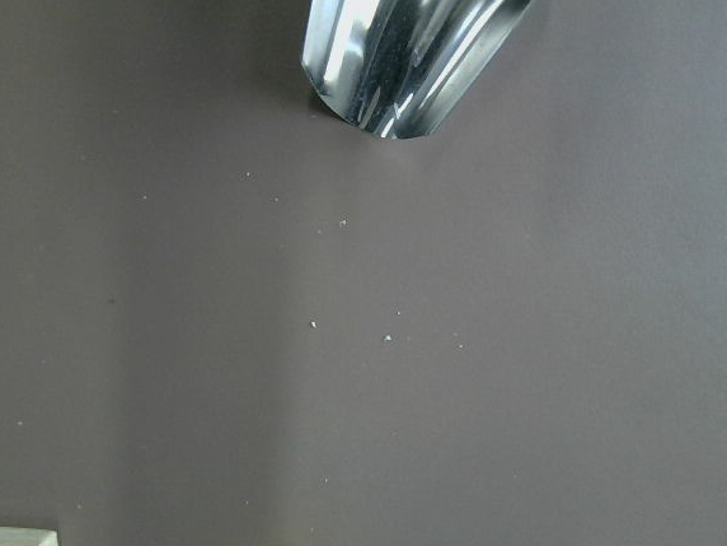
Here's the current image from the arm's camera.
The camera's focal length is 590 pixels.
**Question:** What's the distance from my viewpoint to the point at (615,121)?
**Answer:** 28.0 cm

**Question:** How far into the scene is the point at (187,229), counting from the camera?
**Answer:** 30.2 cm

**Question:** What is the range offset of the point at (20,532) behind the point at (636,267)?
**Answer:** 4.4 cm

